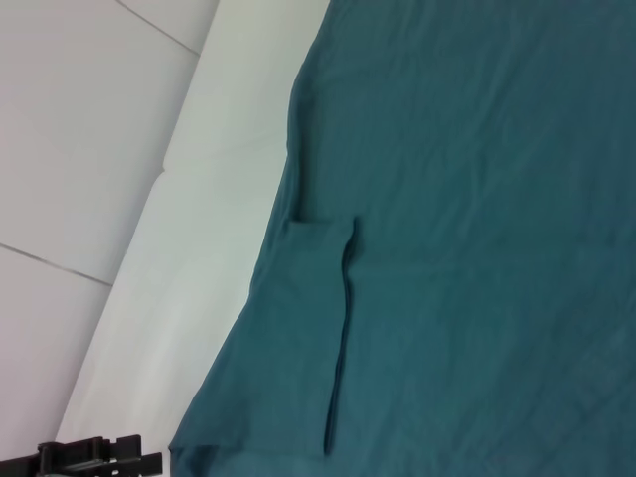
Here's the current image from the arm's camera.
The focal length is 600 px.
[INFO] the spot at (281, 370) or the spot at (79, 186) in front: the spot at (281, 370)
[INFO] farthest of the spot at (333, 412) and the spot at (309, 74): the spot at (309, 74)
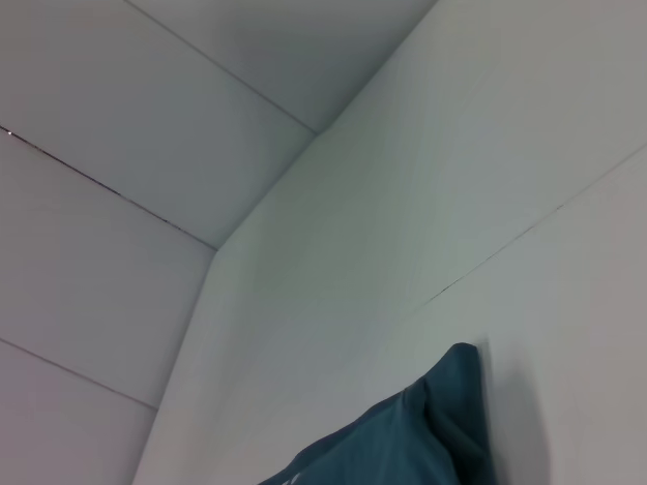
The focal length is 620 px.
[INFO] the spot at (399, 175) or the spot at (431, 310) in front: the spot at (431, 310)
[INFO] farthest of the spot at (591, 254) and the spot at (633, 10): the spot at (633, 10)
